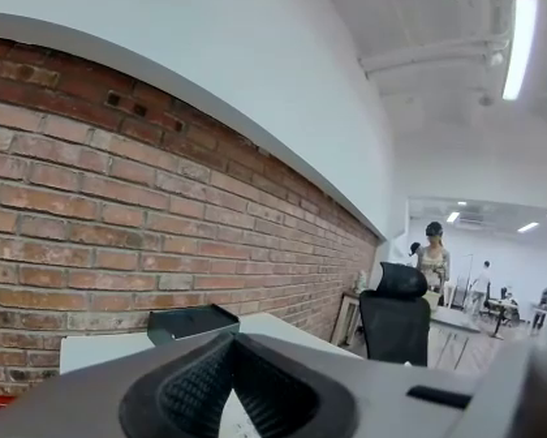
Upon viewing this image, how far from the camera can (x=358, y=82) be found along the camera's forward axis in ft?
4.837

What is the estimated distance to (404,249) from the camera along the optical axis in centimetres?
409.7

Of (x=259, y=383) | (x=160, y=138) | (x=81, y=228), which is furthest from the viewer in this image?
(x=160, y=138)

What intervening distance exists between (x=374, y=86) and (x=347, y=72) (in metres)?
1.040

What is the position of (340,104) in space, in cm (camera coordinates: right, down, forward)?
(41.6, -67.7, 110.8)

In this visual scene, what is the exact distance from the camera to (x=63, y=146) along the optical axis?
283 millimetres

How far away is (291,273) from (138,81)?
102.1 centimetres

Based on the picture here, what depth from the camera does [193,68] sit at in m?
0.393

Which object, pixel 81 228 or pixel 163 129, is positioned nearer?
pixel 81 228

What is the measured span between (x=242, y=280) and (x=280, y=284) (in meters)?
0.273

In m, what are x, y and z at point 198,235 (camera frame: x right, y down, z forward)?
(-0.236, 0.050, 0.588)

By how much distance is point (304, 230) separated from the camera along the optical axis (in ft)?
3.577

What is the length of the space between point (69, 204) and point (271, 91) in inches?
26.82

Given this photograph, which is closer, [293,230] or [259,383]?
[259,383]

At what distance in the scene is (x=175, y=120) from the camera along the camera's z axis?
504 millimetres

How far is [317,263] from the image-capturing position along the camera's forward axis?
1257mm

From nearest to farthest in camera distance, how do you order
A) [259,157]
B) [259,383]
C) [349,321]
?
1. [259,383]
2. [259,157]
3. [349,321]

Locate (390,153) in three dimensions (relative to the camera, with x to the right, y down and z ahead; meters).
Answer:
(1.615, -0.905, 2.568)

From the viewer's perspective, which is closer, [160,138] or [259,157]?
[160,138]

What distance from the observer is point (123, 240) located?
1.334 feet

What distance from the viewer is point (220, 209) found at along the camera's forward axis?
0.651 meters

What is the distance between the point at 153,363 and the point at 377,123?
2421 millimetres

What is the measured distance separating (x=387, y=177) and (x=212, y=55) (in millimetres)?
2531
